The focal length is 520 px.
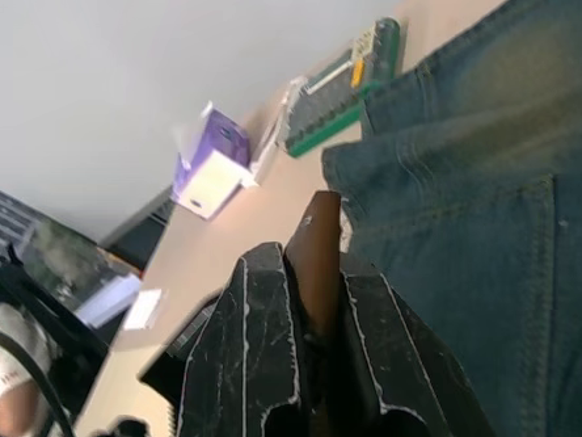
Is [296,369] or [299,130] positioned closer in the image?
[296,369]

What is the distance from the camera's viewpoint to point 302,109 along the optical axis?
0.579 m

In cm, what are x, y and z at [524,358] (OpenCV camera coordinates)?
(10.6, 6.3, 24.0)

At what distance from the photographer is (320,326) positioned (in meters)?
0.073

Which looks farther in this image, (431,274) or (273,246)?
(431,274)

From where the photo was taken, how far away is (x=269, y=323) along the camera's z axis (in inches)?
2.66

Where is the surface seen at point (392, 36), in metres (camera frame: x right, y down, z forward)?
(0.101, -0.182, 0.518)

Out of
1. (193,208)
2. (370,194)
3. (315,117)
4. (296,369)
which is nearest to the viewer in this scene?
(296,369)

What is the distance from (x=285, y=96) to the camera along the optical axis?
0.675 meters

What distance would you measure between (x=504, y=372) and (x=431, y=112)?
0.694 ft

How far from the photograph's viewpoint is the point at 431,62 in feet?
1.418

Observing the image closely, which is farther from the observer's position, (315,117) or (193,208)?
(193,208)

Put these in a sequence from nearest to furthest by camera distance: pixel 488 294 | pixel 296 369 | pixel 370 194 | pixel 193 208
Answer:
pixel 296 369
pixel 488 294
pixel 370 194
pixel 193 208

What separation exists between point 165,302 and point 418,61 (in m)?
0.406

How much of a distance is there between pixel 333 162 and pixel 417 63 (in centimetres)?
12.9

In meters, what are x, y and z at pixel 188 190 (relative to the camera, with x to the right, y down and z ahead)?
(-0.130, -0.034, 0.650)

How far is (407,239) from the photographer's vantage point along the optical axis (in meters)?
0.344

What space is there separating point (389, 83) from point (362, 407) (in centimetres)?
42.9

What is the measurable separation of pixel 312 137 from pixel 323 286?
18.35 inches

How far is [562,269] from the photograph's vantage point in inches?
9.76

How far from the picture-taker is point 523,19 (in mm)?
365

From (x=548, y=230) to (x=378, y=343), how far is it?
23.0 centimetres

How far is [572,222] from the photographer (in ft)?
0.843
